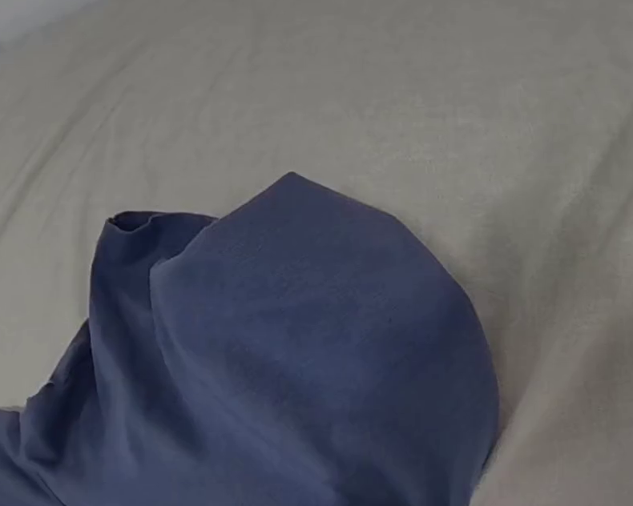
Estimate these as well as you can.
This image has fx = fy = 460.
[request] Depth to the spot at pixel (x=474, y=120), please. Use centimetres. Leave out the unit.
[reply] 22
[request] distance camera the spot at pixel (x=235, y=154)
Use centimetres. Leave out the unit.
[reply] 26
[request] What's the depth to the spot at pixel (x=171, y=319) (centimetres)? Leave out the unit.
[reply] 17
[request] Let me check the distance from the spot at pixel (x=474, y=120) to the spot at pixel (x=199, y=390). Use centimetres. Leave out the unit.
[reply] 18
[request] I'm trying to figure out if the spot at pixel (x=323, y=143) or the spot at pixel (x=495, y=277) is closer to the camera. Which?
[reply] spot at pixel (x=495, y=277)
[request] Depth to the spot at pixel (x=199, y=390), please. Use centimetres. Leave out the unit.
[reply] 16
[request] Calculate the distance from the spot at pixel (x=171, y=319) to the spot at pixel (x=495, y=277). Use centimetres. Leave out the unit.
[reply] 12
